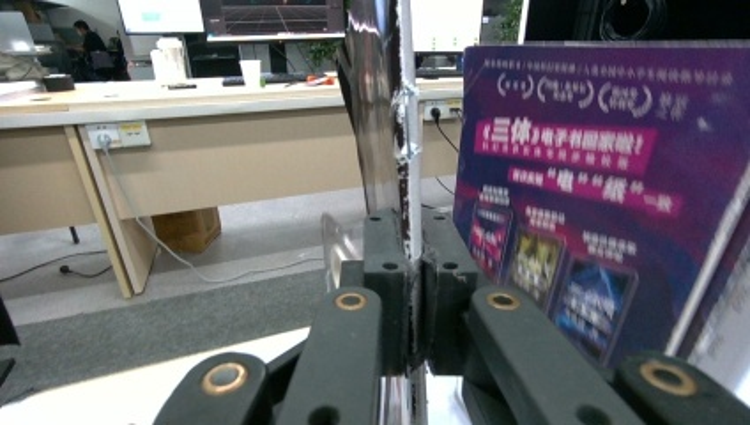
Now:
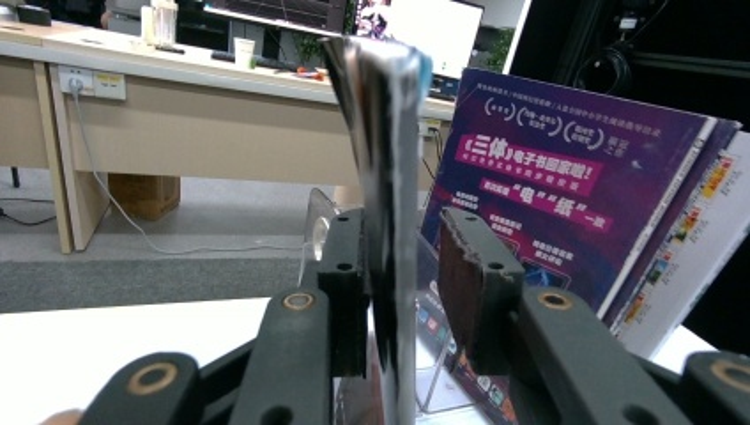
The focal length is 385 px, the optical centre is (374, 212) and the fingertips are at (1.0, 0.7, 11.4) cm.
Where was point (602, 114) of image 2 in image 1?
[644, 68]
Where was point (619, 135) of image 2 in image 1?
[674, 91]
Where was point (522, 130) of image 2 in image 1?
[546, 106]
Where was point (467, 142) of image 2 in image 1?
[485, 130]
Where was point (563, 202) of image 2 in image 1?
[612, 186]
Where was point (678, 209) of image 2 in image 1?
out of view
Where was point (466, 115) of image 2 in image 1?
[477, 100]
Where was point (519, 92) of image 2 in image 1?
[534, 62]
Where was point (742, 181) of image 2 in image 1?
out of view
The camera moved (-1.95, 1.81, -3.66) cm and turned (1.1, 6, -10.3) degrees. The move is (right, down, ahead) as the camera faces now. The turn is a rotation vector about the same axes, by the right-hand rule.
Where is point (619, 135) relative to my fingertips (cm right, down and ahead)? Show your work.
In image 1: (674, 91)
Lens distortion: small
Corrected for the turn = (674, 91) rotated by (-1.1, -6, 10.3) degrees = (627, 155)
Shift in y = 155 - 135 = 20 px
Pixels from centre = 155 - 212 = -57 px
Depth = (focal length × move down - pixels from centre × move ahead) / shift = (385 × 1.81 - (-57) × (-3.66)) / 20 = (696.85 - 208.62) / 20 = 488.23 / 20 = 24.4 cm
Right of the camera ≈ 15.7 cm
Down from the camera ≈ -4.9 cm
From the fingertips = (right, down, depth) - fingertips = (15.7, -4.9, 24.4) - (1.0, 0.7, 11.4) = (14.7, -5.6, 13.0) cm
Between the fingers? no
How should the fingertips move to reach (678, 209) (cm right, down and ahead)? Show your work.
In image 1: out of view, so can't triangulate
Estimated depth ≈ 21.8 cm
Right of the camera ≈ 17.4 cm
Down from the camera ≈ -0.2 cm
From the fingertips = (right, down, depth) - fingertips = (17.4, -0.2, 21.8) - (1.0, 0.7, 11.4) = (16.4, -0.9, 10.4) cm
Between the fingers? no
